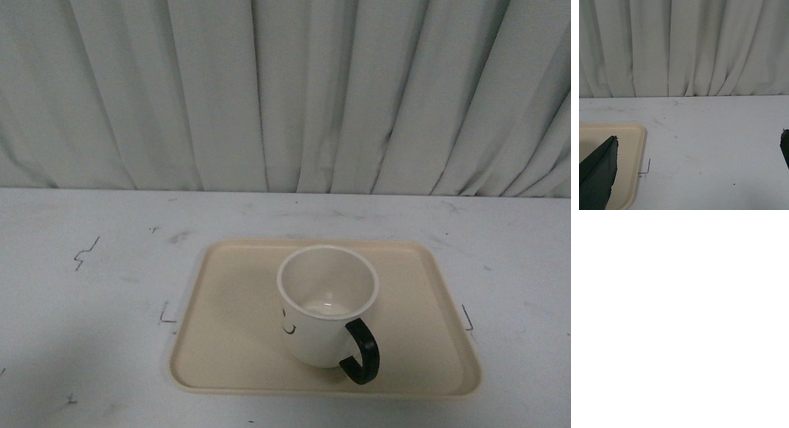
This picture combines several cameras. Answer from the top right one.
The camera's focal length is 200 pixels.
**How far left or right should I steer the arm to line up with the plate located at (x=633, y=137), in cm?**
10.8 to the left

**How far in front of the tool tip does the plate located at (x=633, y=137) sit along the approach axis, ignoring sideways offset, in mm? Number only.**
285

